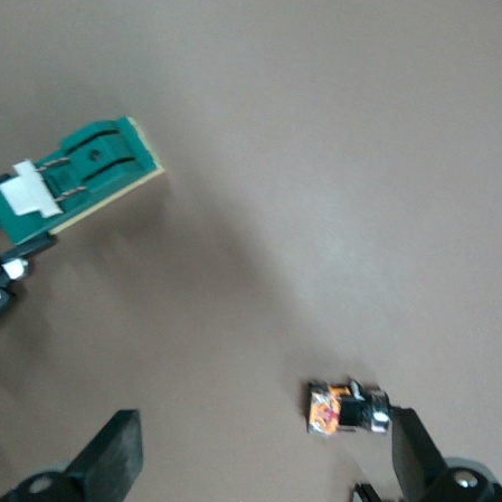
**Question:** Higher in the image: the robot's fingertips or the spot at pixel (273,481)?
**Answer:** The robot's fingertips.

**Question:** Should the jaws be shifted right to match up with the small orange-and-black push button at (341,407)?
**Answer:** Yes.

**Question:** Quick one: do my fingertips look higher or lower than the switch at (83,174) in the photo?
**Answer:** Lower.

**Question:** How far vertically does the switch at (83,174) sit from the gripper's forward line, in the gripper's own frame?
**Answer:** 10.7cm up.

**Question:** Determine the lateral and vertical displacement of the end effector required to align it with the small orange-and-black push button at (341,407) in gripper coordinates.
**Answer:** 5.1cm right and 7.4cm down.

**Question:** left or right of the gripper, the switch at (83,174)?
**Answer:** Left.

